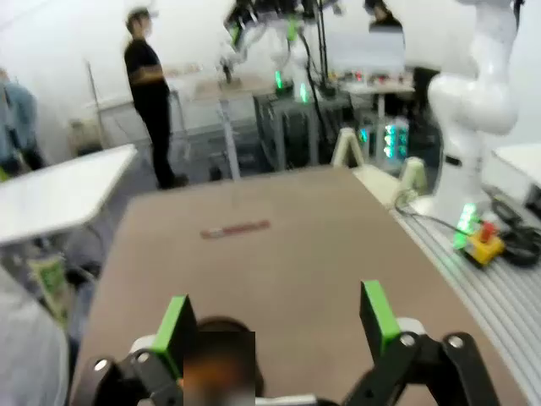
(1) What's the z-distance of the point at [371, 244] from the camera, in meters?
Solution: 0.544
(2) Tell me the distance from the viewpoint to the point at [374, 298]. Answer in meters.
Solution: 0.130
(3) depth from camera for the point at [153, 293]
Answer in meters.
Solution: 0.479
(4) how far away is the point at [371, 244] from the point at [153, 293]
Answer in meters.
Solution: 0.397
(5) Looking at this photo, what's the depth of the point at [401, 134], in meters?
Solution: 2.813
